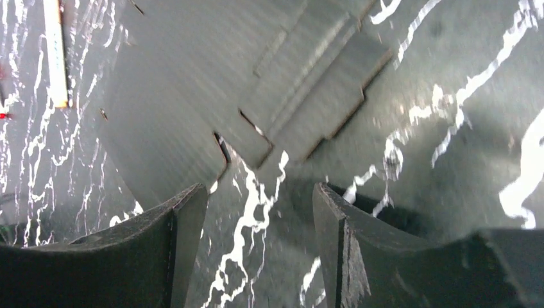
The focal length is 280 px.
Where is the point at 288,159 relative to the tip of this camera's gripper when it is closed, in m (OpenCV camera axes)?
(0.017, -0.016, 0.014)

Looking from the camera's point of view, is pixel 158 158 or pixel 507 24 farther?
pixel 158 158

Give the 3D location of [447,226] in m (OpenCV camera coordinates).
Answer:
(0.078, 0.031, 0.122)

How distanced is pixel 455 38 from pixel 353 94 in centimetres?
4.8

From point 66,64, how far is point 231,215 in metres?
0.274

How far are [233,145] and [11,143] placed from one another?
426mm

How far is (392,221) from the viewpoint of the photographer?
13.4 cm

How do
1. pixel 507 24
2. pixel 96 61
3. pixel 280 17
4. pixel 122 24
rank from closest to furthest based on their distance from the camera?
pixel 507 24 < pixel 280 17 < pixel 122 24 < pixel 96 61

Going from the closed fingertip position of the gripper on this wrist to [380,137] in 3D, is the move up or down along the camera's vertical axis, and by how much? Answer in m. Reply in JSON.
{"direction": "up", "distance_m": 0.027}

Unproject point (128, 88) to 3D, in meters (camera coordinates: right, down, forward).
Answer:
(-0.128, -0.061, 0.245)

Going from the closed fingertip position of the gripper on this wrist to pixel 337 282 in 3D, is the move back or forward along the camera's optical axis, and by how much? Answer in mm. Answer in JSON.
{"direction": "back", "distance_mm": 49}

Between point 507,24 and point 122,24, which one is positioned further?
point 122,24

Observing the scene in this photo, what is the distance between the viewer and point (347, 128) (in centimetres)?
14.4

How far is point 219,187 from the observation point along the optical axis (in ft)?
0.634

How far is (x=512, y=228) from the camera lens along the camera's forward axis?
0.361 ft

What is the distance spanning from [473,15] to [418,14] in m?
0.021

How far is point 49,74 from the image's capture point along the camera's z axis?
0.332 m

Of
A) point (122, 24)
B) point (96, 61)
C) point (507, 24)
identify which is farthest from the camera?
point (96, 61)

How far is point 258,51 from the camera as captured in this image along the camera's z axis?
0.171m

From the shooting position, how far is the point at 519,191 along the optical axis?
4.28 inches

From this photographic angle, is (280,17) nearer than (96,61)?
Yes

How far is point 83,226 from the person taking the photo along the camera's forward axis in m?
0.301

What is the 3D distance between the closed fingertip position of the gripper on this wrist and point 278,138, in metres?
0.035

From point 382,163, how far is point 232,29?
126mm

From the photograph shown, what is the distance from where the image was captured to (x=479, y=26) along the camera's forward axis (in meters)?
0.113

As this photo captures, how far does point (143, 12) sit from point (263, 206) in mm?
191

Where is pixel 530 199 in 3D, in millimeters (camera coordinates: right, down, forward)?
(100, 16, 107)
